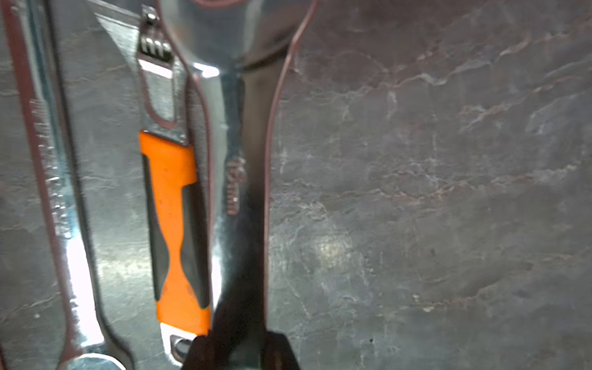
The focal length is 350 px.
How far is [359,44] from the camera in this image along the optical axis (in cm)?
16.0

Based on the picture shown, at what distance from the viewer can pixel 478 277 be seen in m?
0.213

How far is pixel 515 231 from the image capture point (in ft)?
0.679

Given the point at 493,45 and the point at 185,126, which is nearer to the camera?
the point at 185,126

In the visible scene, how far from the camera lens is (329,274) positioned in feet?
0.648

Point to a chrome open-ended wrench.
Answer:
(233, 113)

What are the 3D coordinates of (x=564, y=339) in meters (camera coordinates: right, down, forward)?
(0.152, 0.082, 0.238)

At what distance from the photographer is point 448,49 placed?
6.64 inches

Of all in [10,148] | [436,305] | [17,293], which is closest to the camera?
[10,148]

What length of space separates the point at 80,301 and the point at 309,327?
0.127 m

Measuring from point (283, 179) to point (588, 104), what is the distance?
148 millimetres

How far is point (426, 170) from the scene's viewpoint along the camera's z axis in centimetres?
18.7

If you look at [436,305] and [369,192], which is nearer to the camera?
[369,192]

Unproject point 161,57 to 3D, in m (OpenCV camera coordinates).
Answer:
(-0.057, -0.051, 0.138)

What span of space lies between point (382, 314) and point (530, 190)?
0.317ft

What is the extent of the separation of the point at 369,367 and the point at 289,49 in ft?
0.657

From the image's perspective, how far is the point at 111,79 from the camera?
14.5cm

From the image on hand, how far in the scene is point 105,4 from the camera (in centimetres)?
12.3
